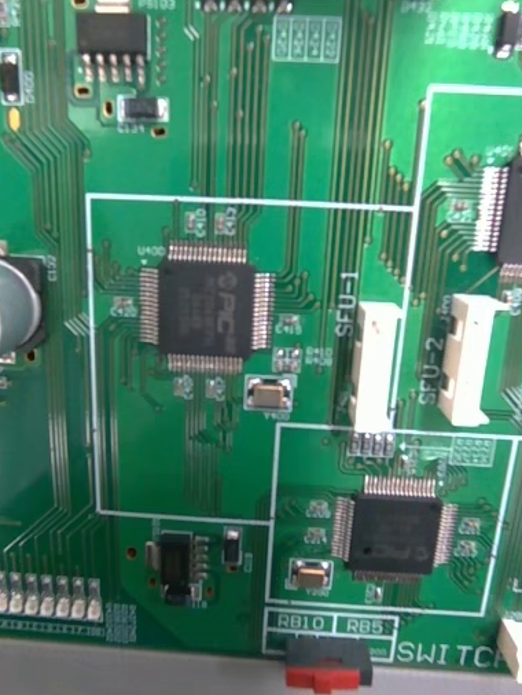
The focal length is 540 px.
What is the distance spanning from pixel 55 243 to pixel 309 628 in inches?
2.13

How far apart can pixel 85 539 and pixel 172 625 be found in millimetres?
16

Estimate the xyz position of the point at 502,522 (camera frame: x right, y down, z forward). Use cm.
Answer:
(2.7, 2.0, 6.2)

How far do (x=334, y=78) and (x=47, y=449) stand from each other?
0.049 meters

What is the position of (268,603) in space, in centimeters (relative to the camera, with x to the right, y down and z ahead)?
(0.1, 3.1, 6.6)

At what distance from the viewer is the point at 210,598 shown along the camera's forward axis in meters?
0.066

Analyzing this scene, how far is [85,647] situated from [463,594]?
0.048 meters

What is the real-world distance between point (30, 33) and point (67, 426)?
0.130 ft

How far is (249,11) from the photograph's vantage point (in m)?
0.049

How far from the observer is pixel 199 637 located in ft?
0.221

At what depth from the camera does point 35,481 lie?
2.44 inches

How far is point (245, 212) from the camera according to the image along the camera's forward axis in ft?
0.176

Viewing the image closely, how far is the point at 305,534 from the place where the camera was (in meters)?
0.063

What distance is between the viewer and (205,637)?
0.067 metres

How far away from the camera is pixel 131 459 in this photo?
6.1 centimetres

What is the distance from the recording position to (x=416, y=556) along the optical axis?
6.2 cm

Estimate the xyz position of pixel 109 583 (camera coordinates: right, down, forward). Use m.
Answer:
(-0.019, 0.029, 0.065)

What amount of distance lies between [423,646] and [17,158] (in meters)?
0.073
